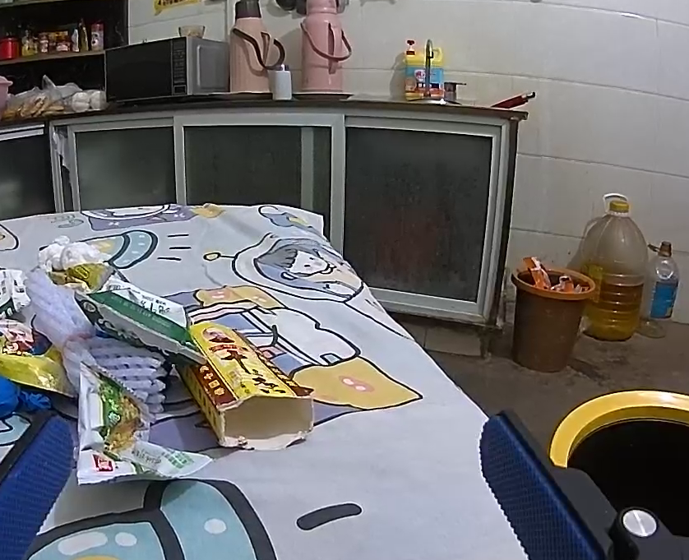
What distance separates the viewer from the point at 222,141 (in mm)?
1573

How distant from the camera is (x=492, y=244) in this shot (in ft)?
4.62

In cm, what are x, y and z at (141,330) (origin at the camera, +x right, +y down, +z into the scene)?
(-12.0, 3.0, 28.3)

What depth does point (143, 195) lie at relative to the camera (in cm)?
176.4

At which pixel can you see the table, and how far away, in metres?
[320,559], 0.202 metres

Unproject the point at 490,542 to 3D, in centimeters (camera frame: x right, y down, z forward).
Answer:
(7.4, 12.5, 21.4)

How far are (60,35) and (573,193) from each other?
2.54m

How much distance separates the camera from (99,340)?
295 millimetres

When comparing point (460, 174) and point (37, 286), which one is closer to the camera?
point (37, 286)

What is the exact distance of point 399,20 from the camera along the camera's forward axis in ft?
5.88

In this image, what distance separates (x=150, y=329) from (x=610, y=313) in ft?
5.72

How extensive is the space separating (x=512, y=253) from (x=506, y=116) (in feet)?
2.57

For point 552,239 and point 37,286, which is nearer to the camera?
point 37,286

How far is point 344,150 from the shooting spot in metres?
1.45

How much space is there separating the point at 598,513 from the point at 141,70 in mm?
2151

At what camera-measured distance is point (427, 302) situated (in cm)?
153.0

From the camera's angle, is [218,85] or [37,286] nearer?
[37,286]

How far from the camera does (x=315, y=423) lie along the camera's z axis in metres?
0.31
